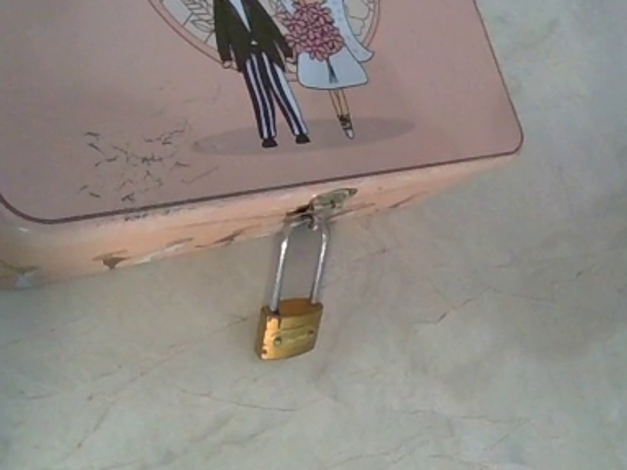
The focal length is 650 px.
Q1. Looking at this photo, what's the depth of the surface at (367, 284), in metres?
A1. 0.355

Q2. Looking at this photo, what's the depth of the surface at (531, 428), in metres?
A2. 0.384

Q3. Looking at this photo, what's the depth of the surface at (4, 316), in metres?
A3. 0.265

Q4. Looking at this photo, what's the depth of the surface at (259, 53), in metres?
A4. 0.255

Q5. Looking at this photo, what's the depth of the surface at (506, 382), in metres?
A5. 0.385

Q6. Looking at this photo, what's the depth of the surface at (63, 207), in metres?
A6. 0.202

